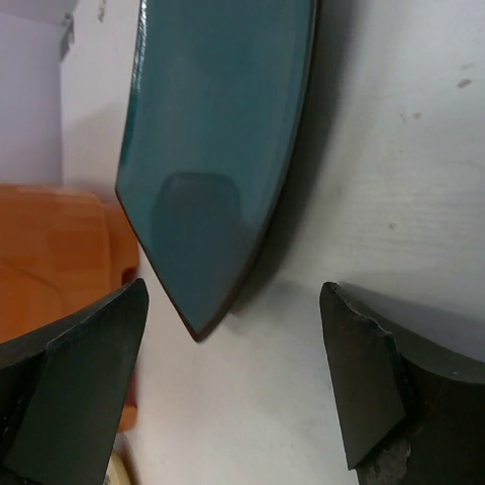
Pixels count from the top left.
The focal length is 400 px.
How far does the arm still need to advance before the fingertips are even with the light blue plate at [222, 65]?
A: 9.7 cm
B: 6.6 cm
A
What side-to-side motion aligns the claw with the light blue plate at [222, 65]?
left by 0.7 cm
